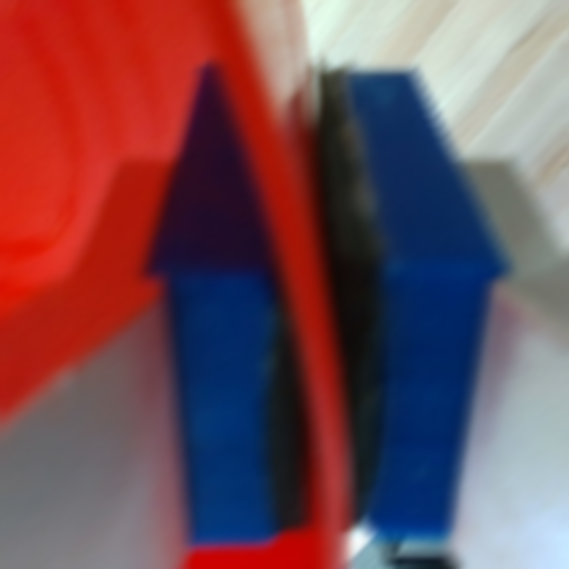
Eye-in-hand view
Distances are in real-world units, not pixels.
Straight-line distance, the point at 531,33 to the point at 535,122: 7.4 cm.
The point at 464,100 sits 60.0 cm from the camera.
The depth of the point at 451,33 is 57.3 cm.
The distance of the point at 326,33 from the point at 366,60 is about 4.8 cm.
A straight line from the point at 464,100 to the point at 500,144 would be 6.0 cm long.
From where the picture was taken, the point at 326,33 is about 57.4 cm away.
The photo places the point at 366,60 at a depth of 58.5 cm.
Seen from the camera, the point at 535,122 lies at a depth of 61.6 cm.
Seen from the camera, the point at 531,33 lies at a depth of 58.0 cm.
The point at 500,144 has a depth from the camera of 62.1 cm.
